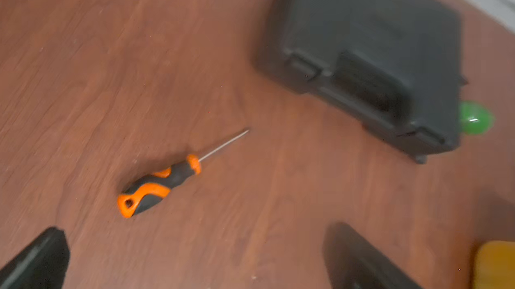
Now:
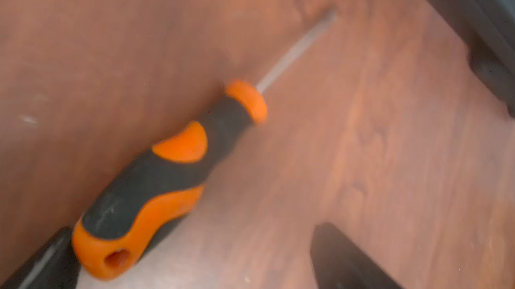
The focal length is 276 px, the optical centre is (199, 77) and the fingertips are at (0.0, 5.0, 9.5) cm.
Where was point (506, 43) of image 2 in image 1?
[359, 116]
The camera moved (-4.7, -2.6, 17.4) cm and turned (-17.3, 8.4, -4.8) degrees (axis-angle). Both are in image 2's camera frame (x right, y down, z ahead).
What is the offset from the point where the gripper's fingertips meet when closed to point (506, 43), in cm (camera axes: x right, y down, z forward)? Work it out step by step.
Match in image 1: (359, 116)
Lens distortion: small
Without the rotation = (359, 116) rotated by (17.3, -8.4, 4.8) degrees = (308, 43)
Parallax in x = 308 - 506 = -198 px
Pixels from centre = 308 - 199 = 109 px
Depth = (focal length * move right - pixels from centre * move ahead) / parallax = (276 * (-4.7) - 109 * 17.4) / (-198) = (-1297.2 - 1896.6) / (-198) = -3193.8 / (-198) = 16.1 cm
Right of the camera = (x - centre x) * depth / focal length = (506 - 199) * 16.1 / 276 = 17.9 cm
Down from the camera = (y - centre y) * depth / focal length = (43 - 77) * 16.1 / 276 = -2.0 cm
From the fingertips = (right, down, depth) - fingertips = (17.9, -2.0, 16.1) - (0.0, 5.0, 9.5) = (17.9, -7.0, 6.6) cm
Would closing now pinch that exact spot? no
